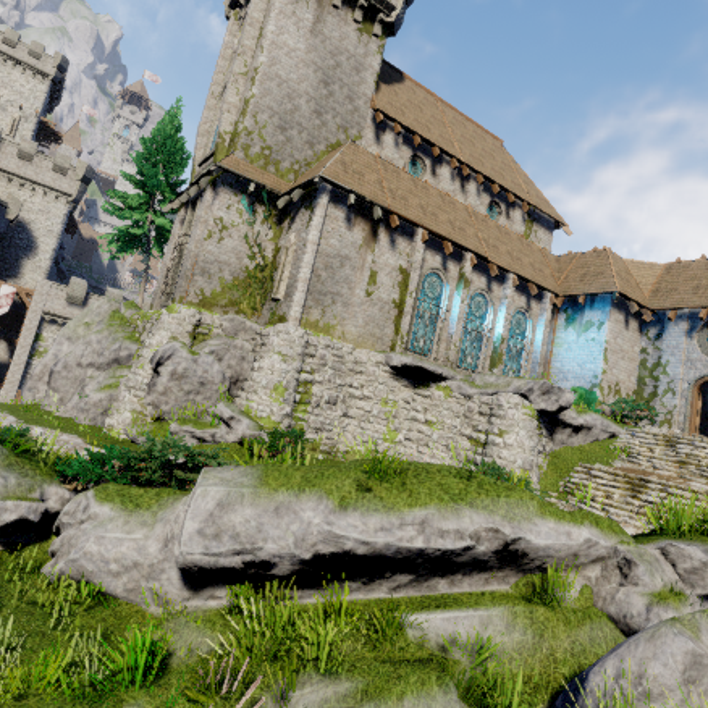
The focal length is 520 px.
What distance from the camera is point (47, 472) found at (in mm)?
10336

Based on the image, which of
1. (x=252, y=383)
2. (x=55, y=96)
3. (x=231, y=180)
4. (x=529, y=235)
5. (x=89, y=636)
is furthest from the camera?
(x=55, y=96)

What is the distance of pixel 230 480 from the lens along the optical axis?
8.78 m

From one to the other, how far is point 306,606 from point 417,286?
16.0 m

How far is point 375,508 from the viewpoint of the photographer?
8123 mm

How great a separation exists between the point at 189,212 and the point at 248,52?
296 inches

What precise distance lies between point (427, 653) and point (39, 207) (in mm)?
53114

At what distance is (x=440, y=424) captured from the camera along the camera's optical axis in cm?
1947

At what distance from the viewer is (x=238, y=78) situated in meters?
21.7

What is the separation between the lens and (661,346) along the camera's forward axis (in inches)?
1021

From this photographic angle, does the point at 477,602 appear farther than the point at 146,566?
No

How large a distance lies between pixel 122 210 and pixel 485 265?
66.3ft

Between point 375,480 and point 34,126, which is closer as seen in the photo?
point 375,480

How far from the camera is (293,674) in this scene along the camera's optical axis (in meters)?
6.77

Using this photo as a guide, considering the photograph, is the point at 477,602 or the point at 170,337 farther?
the point at 170,337

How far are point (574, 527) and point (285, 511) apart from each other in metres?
4.54

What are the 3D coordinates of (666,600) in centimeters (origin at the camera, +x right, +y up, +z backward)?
(430, -337, -762)

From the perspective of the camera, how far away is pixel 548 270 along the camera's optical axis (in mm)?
28298

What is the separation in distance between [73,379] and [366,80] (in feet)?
62.8

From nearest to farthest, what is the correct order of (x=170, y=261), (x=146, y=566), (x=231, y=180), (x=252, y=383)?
(x=146, y=566)
(x=252, y=383)
(x=231, y=180)
(x=170, y=261)

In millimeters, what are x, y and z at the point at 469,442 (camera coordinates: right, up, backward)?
(4035, -3050, -18771)

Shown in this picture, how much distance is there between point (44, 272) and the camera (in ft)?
155

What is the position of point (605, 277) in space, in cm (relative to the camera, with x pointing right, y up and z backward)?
(1241, 390, -2617)
